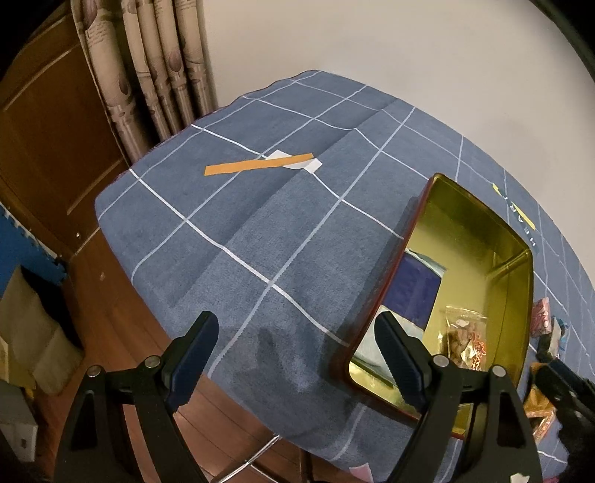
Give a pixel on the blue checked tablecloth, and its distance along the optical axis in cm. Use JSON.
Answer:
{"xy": [260, 223], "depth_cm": 20.8}

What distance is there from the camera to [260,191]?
0.24 meters

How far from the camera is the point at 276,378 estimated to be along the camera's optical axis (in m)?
0.16

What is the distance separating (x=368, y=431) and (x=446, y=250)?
0.20 meters

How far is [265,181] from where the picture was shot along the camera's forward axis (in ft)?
0.82

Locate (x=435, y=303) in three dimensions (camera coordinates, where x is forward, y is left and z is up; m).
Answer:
(0.191, -0.136, -0.050)

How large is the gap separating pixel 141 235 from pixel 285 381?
209 mm

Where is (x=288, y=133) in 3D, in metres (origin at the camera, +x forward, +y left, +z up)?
(0.300, 0.011, 0.172)

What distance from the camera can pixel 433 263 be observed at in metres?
0.19

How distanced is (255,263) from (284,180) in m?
0.11

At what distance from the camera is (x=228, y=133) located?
29.5 cm

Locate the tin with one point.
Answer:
(521, 297)

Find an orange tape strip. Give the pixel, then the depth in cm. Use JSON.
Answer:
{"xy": [257, 165], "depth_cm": 26.3}

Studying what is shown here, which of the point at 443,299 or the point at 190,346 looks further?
the point at 443,299

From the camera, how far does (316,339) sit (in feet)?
0.57

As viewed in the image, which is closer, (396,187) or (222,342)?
(222,342)

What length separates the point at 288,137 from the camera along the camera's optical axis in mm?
294

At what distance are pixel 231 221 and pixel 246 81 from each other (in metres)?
0.69

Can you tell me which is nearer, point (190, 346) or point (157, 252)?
point (190, 346)

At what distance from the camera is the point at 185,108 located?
0.69m
